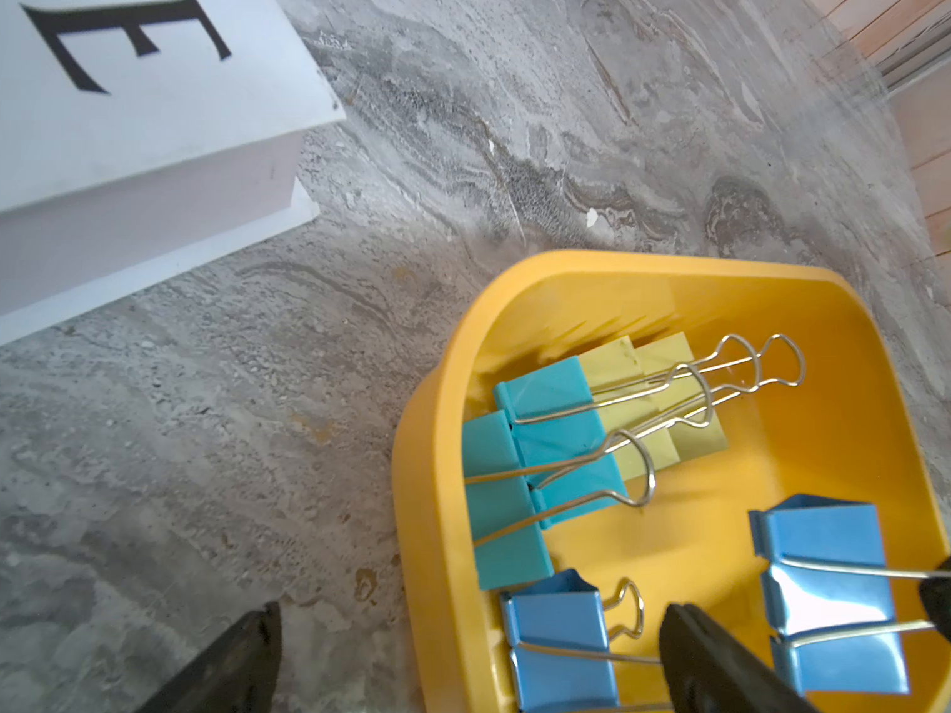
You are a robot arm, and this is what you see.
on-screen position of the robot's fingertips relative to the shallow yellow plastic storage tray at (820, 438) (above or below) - Below.
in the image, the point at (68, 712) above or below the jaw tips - Below.
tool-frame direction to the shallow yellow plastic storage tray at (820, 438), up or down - Down.
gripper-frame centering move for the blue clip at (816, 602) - Right: 101 millimeters / down: 23 millimeters.
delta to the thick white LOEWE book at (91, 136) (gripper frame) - Left: 72 millimeters / up: 90 millimeters / forward: 27 millimeters.
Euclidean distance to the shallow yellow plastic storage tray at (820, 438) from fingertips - 213 millimeters.
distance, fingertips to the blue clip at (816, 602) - 106 millimeters.
